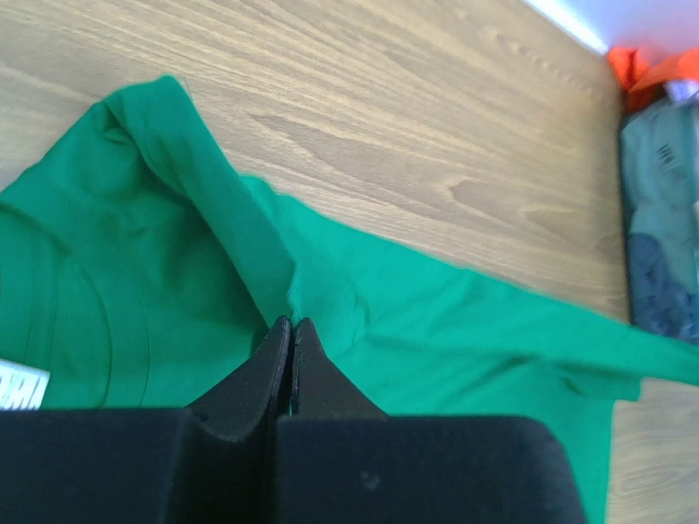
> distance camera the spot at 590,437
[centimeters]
50.2 cm
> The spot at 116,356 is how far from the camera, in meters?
0.240 m
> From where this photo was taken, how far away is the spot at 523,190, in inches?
19.2 in
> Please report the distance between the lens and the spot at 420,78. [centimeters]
41.3 cm
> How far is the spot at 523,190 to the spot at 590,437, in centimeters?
26.4 cm
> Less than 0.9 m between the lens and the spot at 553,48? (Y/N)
Y
